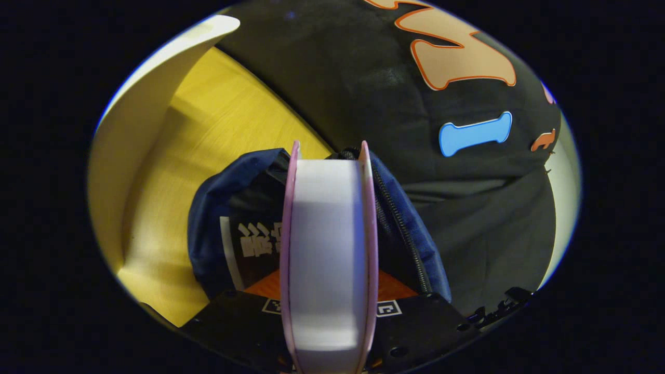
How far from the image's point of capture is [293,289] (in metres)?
0.079

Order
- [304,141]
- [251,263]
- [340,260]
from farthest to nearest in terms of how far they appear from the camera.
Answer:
[304,141]
[251,263]
[340,260]

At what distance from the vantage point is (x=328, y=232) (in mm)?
93

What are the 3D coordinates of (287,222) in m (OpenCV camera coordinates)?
(-0.026, 0.020, 0.088)

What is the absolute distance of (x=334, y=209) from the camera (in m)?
0.099

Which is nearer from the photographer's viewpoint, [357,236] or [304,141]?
[357,236]

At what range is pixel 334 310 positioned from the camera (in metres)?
0.075

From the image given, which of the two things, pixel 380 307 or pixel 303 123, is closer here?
pixel 380 307

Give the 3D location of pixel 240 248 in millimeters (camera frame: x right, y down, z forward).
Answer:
(-110, 78, 165)

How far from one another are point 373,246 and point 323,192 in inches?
1.88

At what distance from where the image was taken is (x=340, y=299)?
0.078 metres

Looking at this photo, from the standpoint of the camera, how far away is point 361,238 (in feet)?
0.305

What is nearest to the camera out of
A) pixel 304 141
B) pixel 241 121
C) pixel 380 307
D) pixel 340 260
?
pixel 380 307

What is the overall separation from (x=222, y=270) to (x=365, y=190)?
0.603 feet

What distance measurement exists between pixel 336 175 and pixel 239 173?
0.128 m

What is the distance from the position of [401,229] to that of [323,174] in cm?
6.8

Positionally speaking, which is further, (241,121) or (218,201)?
(241,121)

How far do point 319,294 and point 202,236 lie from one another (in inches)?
5.94

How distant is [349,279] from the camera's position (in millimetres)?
83

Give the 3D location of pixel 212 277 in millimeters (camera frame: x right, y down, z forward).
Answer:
(-138, 113, 125)

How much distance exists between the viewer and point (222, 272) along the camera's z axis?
13.6cm

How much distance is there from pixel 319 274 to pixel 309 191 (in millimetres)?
57

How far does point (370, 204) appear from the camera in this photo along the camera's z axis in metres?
0.095
